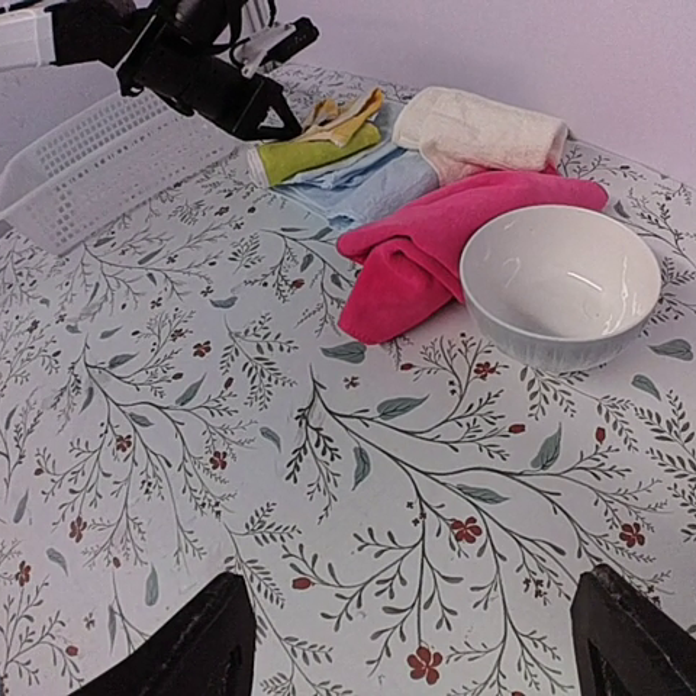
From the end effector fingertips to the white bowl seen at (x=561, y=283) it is 25.8 cm.
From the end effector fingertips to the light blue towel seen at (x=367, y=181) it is 36.7 cm.
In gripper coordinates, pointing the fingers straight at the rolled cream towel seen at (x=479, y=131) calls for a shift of 6.2 cm to the right and 8.5 cm up.
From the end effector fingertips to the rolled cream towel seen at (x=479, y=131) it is 38.7 cm.
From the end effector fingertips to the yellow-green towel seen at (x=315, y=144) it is 44.8 cm.
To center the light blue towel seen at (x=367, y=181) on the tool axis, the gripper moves 3.3 cm to the left and 4.0 cm up.
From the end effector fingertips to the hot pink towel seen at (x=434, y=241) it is 23.4 cm.
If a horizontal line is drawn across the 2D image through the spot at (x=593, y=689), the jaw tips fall above it.
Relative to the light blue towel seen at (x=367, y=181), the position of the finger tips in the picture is lower.
